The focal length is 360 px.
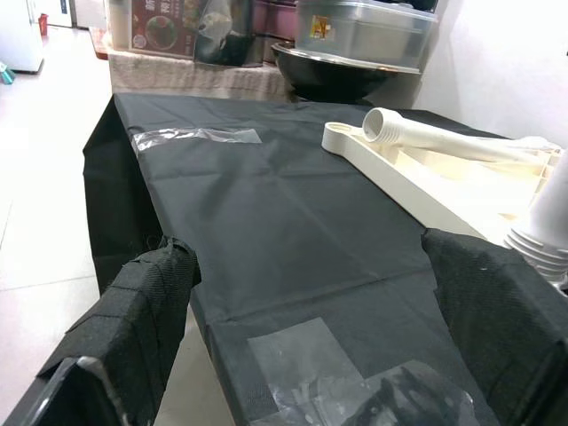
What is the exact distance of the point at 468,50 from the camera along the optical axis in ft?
2.932

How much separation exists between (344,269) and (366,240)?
5.6 centimetres

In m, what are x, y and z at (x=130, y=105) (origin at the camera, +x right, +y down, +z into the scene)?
(-0.244, -0.159, 0.548)

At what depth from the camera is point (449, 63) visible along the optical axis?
36.89 inches

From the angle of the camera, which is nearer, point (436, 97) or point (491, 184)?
point (491, 184)

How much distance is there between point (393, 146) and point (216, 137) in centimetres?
24.2

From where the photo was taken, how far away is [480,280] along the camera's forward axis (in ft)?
0.258

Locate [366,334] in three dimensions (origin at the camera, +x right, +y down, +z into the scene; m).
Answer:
(0.049, 0.080, 0.230)

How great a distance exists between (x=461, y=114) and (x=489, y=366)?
38.64 inches

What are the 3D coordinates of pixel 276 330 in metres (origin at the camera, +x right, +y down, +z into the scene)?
(-0.008, 0.074, 0.219)

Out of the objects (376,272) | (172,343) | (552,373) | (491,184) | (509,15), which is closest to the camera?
(552,373)

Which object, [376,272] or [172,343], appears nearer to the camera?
[172,343]

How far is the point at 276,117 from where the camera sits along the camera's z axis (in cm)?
62.0

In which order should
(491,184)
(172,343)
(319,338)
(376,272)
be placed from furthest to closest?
(491,184)
(376,272)
(319,338)
(172,343)

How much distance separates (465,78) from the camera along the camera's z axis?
907mm

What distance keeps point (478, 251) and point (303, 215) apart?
10.67 inches

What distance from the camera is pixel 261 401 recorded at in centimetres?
18.4

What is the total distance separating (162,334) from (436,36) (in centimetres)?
108.7

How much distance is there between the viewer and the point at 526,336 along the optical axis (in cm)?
6.5

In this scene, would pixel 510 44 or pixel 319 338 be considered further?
pixel 510 44

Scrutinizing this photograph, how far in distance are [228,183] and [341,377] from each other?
234 mm

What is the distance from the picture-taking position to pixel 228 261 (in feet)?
0.883

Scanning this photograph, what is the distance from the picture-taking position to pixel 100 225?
74.0 cm
